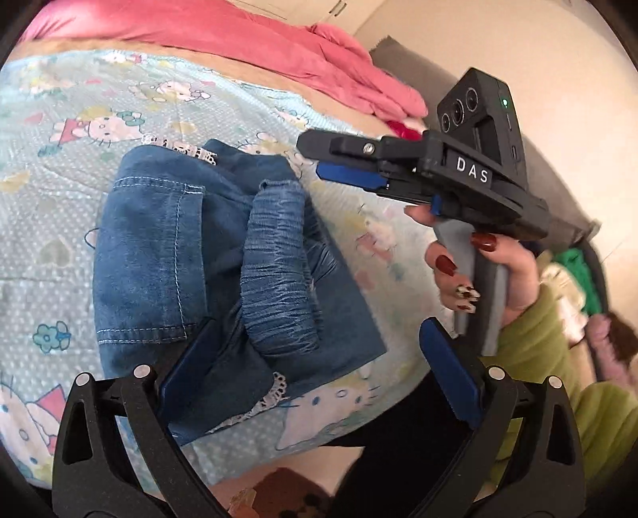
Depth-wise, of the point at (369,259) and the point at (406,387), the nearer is the point at (406,387).
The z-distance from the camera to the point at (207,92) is 296 millimeters.
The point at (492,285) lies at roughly 139 millimeters from the camera.
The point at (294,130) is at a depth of 379 millimeters.
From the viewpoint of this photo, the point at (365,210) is 324 millimeters away.
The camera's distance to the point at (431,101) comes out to 1278 millimeters.
